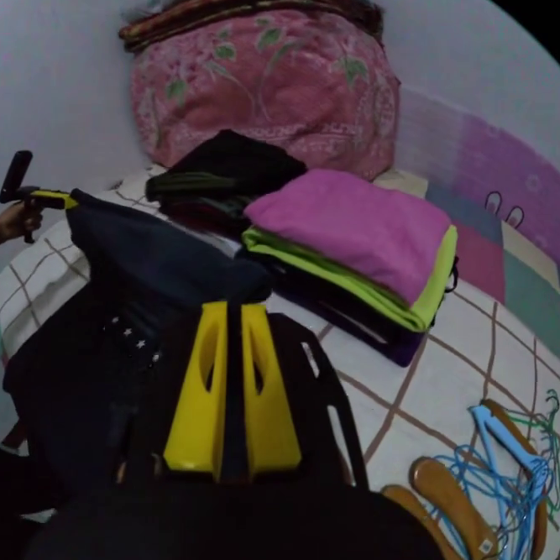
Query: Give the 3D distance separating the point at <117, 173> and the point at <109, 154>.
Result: 12.1cm.
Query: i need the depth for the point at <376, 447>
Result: 26.1cm.
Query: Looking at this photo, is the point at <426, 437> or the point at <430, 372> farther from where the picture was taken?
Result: The point at <430, 372>.
